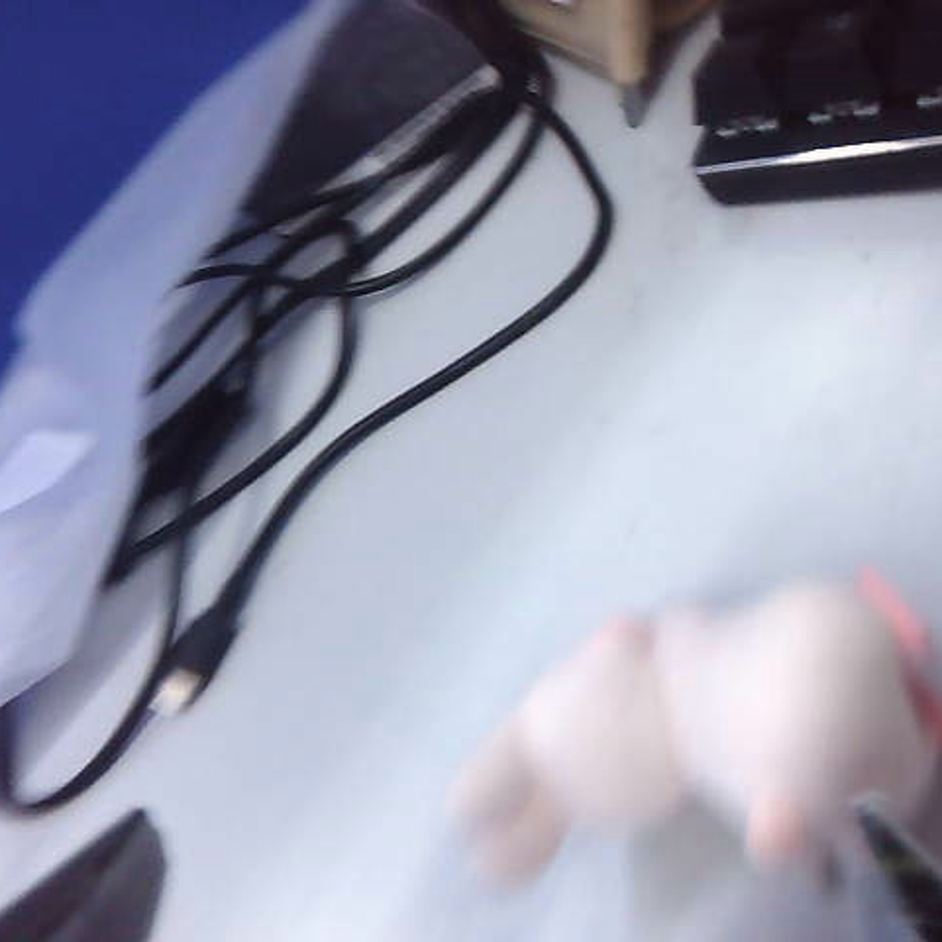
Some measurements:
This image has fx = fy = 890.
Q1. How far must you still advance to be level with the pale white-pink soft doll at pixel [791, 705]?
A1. Approximately 0.021 meters

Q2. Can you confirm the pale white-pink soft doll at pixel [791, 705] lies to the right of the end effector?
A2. Yep

